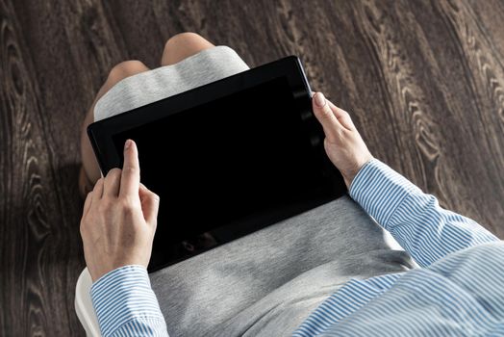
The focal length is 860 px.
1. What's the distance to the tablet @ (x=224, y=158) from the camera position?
The tablet @ (x=224, y=158) lies at roughly 39.0 inches from the camera.
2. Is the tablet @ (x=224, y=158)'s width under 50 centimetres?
Yes.
